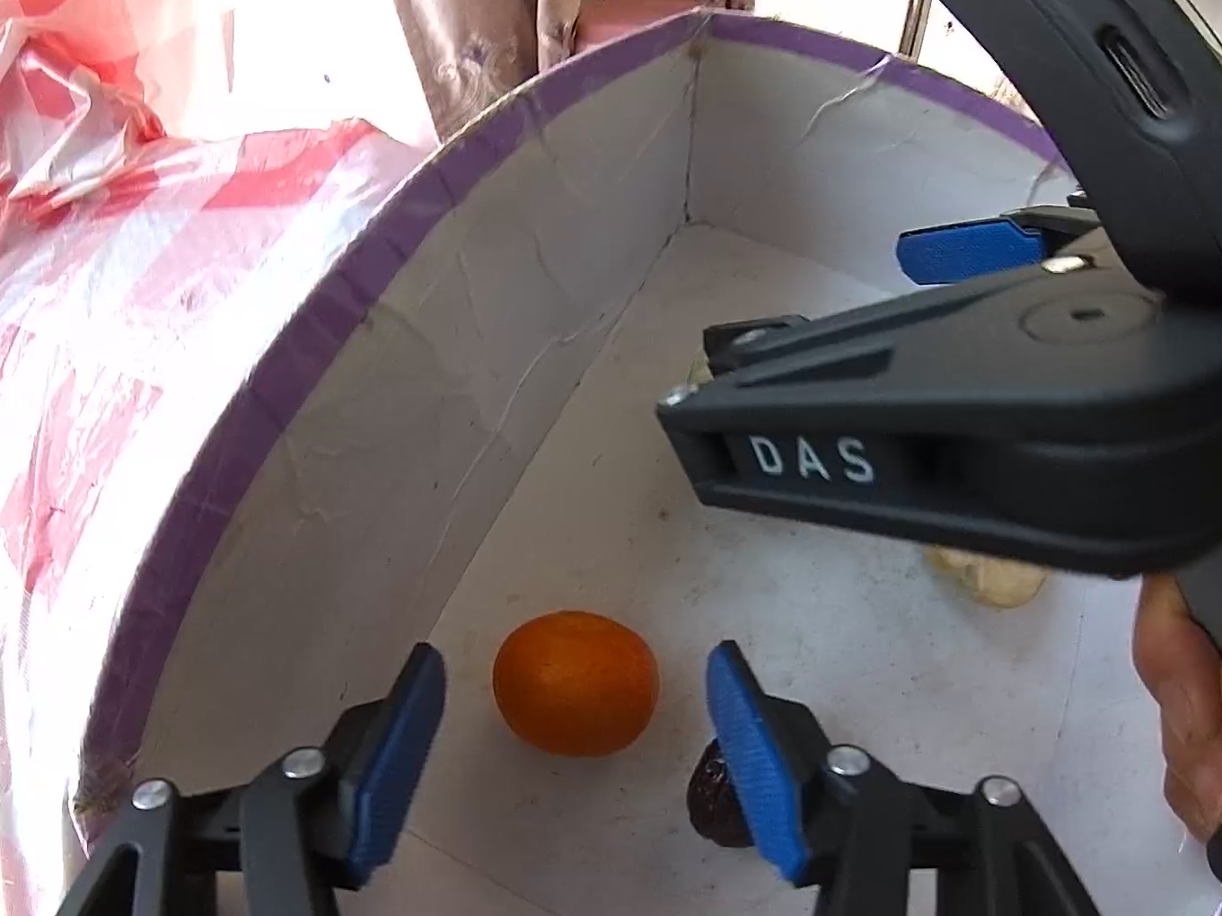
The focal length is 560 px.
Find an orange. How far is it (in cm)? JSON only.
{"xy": [572, 679], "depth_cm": 12.9}
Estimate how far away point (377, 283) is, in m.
0.099
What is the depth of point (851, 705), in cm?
15.6
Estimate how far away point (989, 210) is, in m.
0.158
